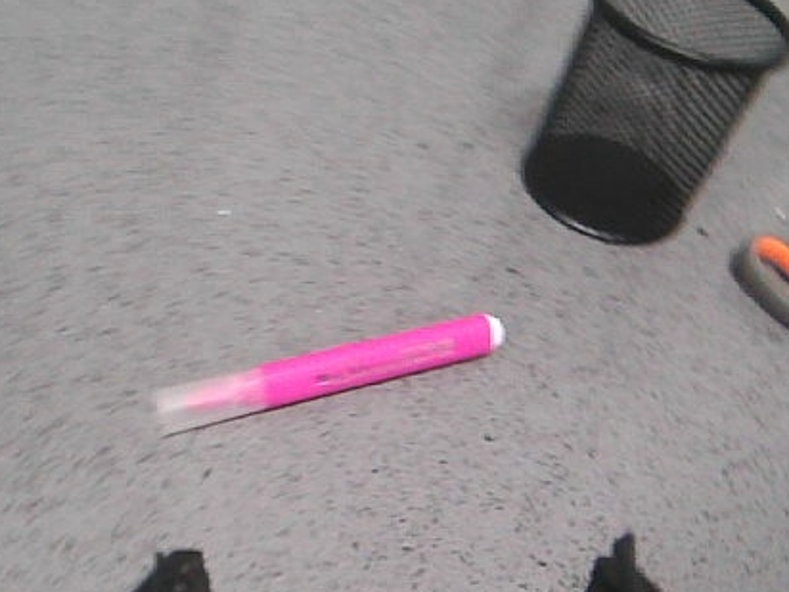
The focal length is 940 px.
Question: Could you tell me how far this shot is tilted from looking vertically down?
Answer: Approx. 46 degrees

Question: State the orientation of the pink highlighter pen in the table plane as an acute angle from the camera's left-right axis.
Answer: Approx. 22 degrees

